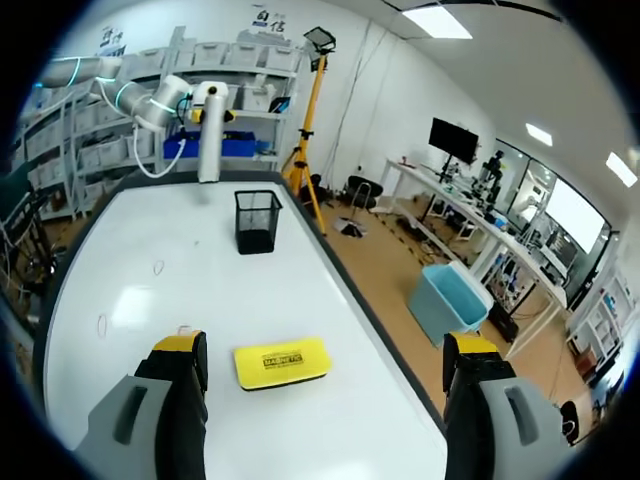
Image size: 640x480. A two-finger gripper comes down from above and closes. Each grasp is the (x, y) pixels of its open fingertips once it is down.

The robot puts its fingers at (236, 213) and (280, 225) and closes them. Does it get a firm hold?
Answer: No

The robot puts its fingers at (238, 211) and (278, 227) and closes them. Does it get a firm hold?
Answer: No

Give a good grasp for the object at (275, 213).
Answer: [[233, 222], [279, 216]]

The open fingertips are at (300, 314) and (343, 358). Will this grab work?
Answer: No

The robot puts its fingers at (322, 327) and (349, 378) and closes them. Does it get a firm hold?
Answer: No

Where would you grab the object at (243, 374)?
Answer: [[272, 339], [294, 397]]

